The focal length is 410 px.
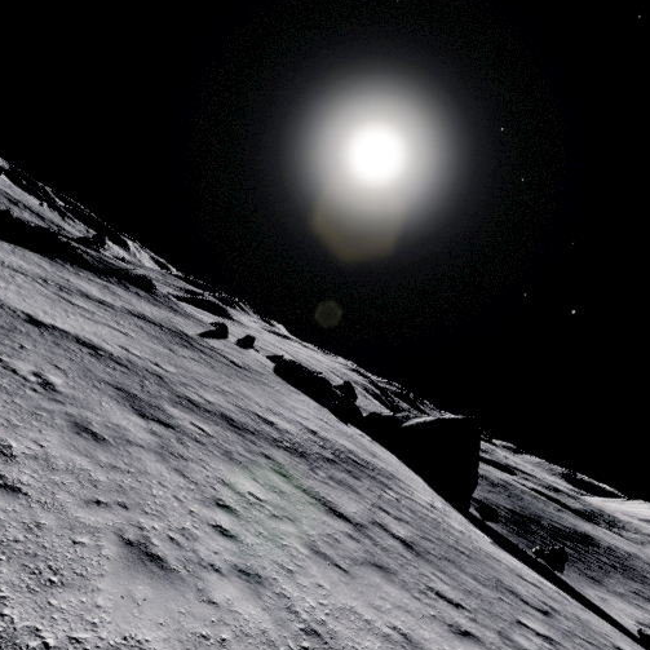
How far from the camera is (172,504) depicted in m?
7.56

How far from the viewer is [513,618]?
10273 millimetres

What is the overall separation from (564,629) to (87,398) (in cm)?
1468

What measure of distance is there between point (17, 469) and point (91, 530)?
5.58ft

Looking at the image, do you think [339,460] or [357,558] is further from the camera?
[339,460]

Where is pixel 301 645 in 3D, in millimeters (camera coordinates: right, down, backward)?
(-343, 4648, -5590)

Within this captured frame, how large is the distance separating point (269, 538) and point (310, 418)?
16.0 metres

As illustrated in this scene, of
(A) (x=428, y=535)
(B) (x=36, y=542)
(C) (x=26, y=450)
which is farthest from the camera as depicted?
(A) (x=428, y=535)

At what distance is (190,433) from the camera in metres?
11.9

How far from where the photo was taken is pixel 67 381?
11.0 m

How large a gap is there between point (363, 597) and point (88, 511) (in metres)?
5.32

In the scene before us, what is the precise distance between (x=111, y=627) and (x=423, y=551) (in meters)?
9.74

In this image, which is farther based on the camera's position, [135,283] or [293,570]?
[135,283]

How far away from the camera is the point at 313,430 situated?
832 inches

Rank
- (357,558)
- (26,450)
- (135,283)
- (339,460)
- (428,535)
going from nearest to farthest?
(26,450), (357,558), (428,535), (339,460), (135,283)

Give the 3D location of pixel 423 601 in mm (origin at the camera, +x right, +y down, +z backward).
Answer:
(2169, 6190, -8760)

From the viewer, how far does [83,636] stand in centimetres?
410

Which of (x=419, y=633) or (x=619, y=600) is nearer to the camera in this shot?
(x=419, y=633)

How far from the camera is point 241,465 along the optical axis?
447 inches

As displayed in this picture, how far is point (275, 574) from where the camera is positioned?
701 centimetres

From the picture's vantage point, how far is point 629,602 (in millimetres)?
43828

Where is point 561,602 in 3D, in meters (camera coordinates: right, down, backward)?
(8.11, 9.62, -13.67)

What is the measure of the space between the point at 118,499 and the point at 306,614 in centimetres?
373
